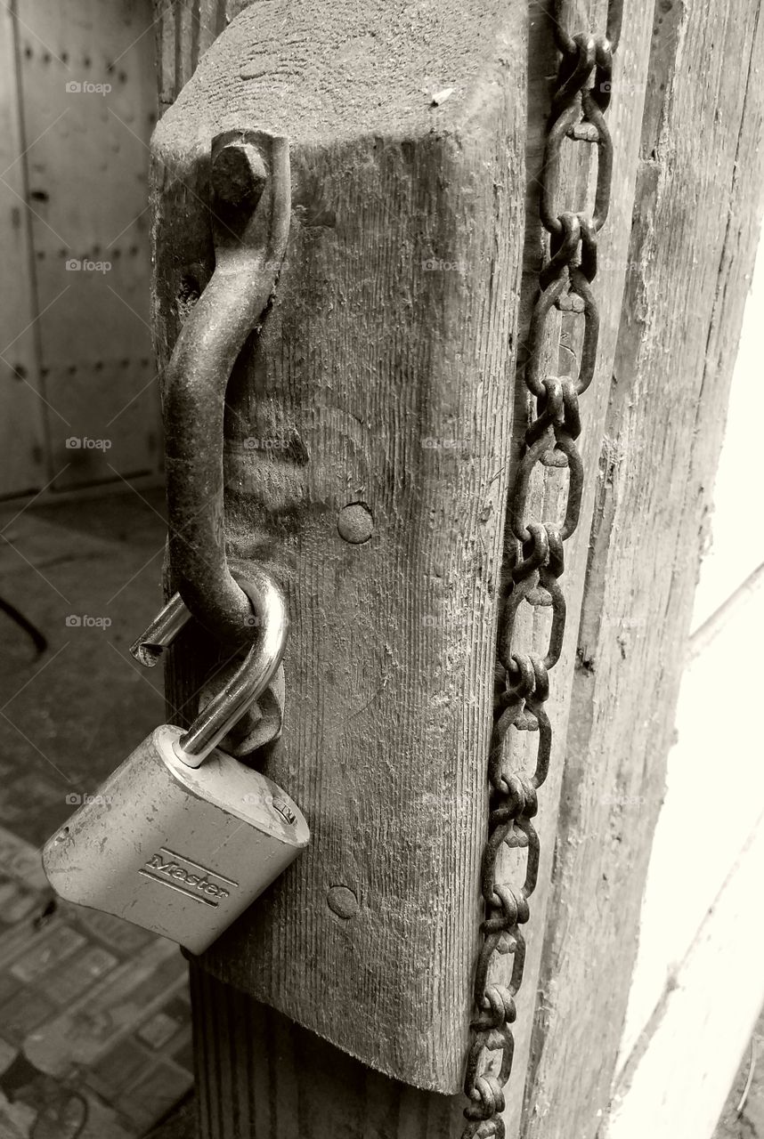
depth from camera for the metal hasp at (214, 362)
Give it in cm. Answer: approximately 27.1 centimeters
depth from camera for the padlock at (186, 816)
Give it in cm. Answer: approximately 29.3 centimeters
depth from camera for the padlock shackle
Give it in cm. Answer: approximately 29.2 centimeters
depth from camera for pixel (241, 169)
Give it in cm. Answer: approximately 26.8 centimeters
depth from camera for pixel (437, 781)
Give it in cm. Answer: approximately 29.2 centimeters
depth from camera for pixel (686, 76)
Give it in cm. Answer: approximately 28.6 centimeters
